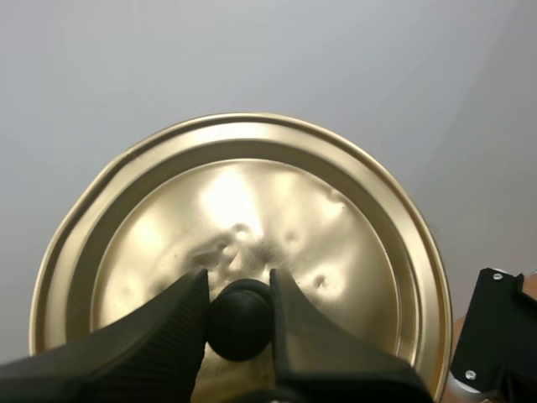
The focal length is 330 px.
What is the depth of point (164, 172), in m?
0.15
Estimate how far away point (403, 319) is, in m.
0.14
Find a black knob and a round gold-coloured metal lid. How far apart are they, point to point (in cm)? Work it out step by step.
Black knob: pixel (239, 321), depth ≈ 11.4 cm
Round gold-coloured metal lid: pixel (237, 195), depth ≈ 15.0 cm
Difference across the image ≈ 4.4 cm
Depth difference = 15.0 − 11.4 = 3.6 cm
Total distance = √(difference across the image² + depth difference²) = √(4.4² + 3.6²) = 5.7 cm
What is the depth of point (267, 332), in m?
0.11
